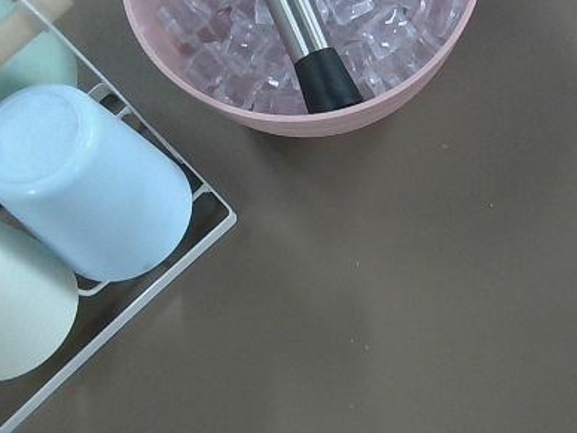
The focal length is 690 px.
Question: Is pixel x=565, y=256 farther from the camera than pixel x=58, y=322, or is it the other way around?
Answer: pixel x=565, y=256

Question: In terms of distance from the camera, does pixel x=452, y=219 exceed pixel x=109, y=30? Return a boolean.
Answer: False

Question: Pixel x=103, y=26 further away than pixel x=72, y=372? Return a boolean.
Answer: True

